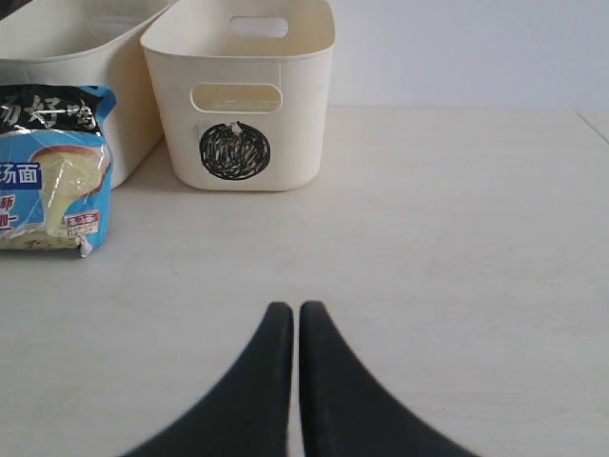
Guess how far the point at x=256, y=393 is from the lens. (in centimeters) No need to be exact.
8 cm
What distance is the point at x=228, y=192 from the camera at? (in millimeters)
483 mm
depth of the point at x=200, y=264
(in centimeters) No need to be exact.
39 cm
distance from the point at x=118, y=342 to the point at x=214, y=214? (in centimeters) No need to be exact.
16 cm
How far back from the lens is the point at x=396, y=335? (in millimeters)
338 mm
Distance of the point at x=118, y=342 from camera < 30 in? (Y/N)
Y
